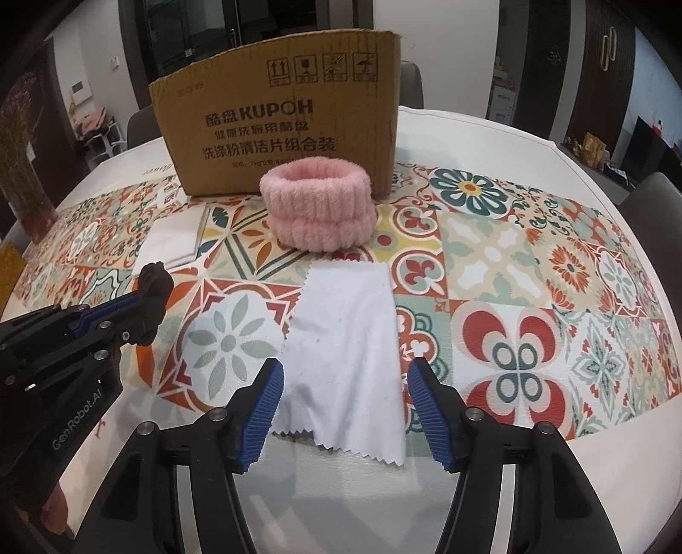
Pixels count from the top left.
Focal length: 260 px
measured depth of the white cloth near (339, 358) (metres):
0.137
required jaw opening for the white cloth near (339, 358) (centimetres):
6.5
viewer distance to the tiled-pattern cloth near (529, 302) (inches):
6.2
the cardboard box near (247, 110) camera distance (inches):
6.4
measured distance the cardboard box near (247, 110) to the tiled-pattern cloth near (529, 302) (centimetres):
26.2
